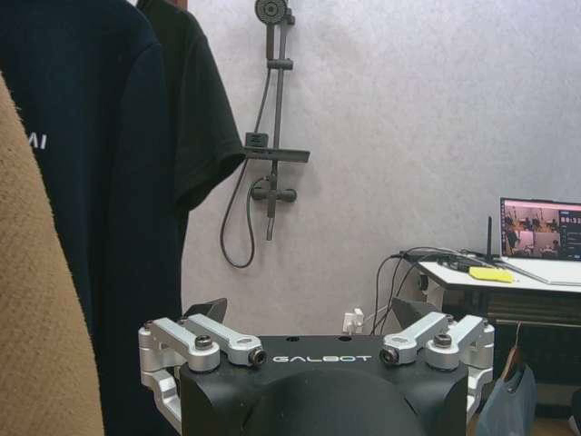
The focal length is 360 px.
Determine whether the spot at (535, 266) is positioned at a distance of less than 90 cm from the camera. no
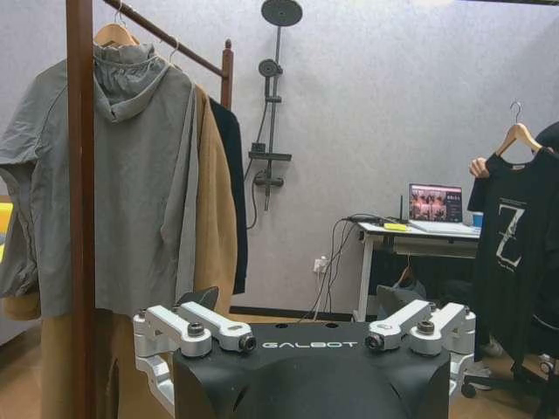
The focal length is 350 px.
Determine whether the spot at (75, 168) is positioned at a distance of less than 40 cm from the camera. no
